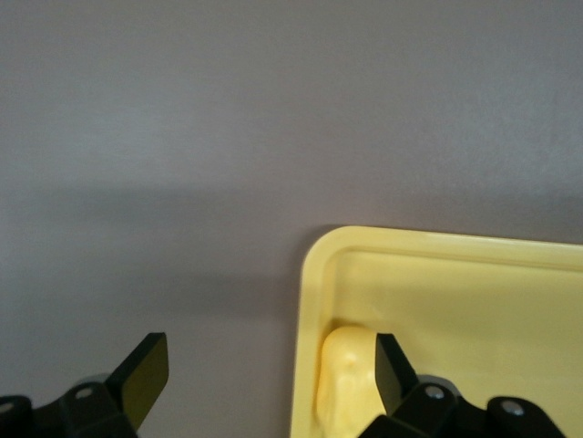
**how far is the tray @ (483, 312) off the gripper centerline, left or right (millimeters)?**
right 158 mm

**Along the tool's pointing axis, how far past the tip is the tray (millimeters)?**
109 mm

